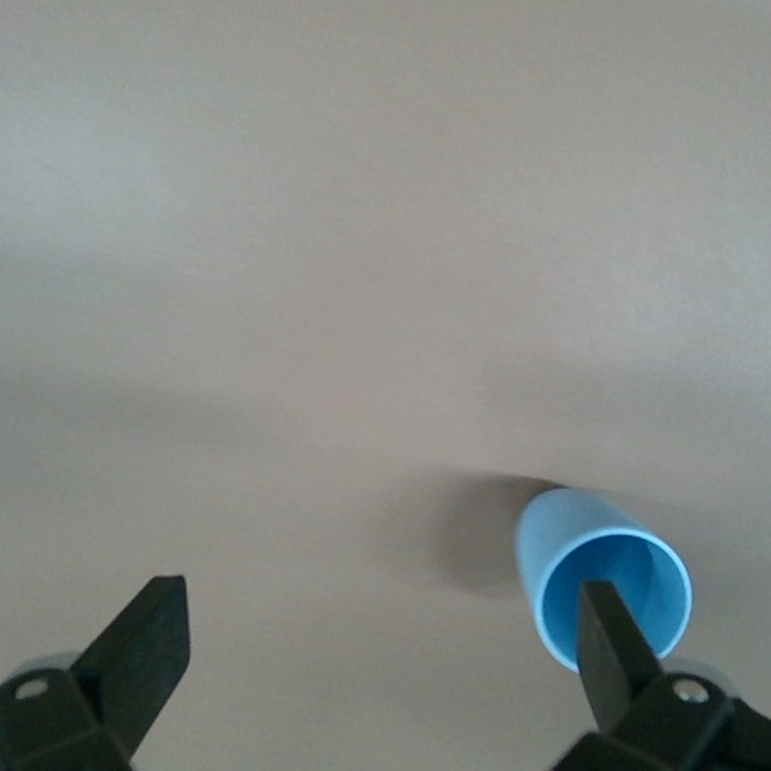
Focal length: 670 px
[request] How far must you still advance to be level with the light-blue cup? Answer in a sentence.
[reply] The along-axis distance from the fingertips to the light-blue cup works out to 0.142 metres.
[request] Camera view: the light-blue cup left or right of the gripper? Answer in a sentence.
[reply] In the photo, the light-blue cup is found to the right of the gripper.
